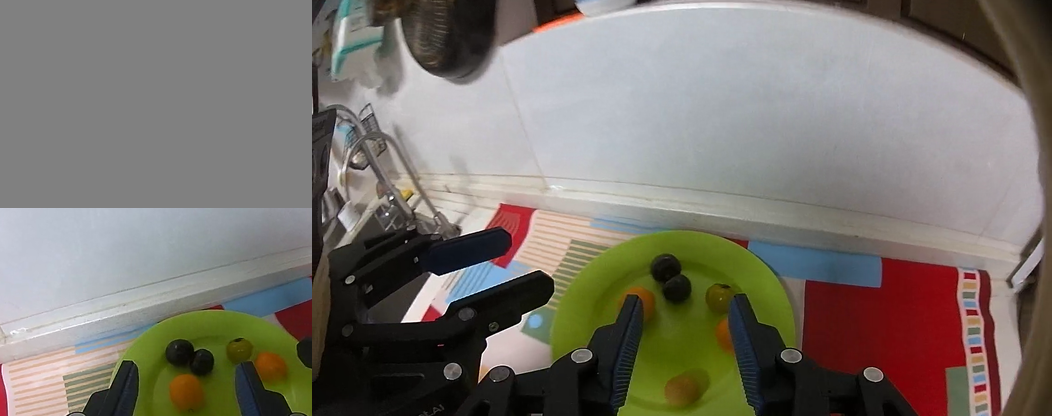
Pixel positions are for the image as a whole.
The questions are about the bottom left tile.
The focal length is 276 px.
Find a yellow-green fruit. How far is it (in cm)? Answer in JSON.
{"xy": [240, 349], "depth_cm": 28.5}
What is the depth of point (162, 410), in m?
0.254
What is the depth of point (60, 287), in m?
0.272
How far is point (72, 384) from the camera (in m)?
0.276
